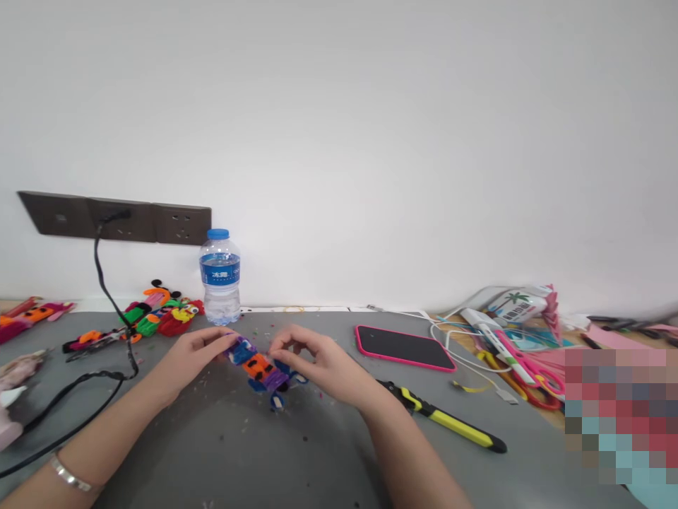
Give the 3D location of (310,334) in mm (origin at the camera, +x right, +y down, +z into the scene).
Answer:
(-35, 125, 262)

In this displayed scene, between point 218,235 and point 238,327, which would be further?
point 238,327

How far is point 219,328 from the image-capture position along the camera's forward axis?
10.04 inches

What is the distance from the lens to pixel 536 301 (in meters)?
0.600

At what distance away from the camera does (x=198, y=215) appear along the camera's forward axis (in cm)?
27.4

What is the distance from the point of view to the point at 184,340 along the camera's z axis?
0.223 meters

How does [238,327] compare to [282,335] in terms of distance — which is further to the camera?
[238,327]

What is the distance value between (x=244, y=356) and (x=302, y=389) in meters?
0.126

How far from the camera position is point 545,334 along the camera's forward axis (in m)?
0.656

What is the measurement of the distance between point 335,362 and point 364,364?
16.0 cm

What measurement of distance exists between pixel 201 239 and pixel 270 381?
0.268 m

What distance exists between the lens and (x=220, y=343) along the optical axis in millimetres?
225

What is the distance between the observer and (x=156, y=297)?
0.325 metres

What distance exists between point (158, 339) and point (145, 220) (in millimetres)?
253

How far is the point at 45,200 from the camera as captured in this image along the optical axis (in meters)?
0.187

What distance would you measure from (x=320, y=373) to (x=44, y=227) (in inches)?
17.78

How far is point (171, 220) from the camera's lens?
0.264 m

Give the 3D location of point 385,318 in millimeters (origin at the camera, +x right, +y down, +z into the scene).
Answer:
(89, 180, 518)

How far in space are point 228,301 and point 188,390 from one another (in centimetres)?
16.2

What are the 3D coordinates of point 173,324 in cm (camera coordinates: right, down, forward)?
(-26.2, 15.3, 29.4)
